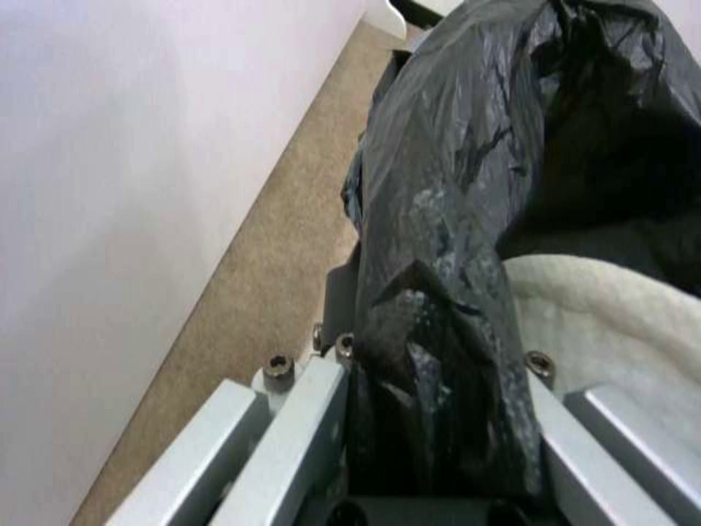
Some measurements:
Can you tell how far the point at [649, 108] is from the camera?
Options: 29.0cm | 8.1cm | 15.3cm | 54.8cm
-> 15.3cm
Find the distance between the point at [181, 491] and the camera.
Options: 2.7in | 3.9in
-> 2.7in
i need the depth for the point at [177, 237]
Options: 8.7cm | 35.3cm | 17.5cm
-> 35.3cm
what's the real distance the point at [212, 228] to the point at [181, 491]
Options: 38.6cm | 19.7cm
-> 38.6cm
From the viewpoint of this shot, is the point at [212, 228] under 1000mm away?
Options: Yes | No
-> Yes
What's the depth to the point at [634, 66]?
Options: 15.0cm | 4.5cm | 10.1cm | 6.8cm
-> 15.0cm
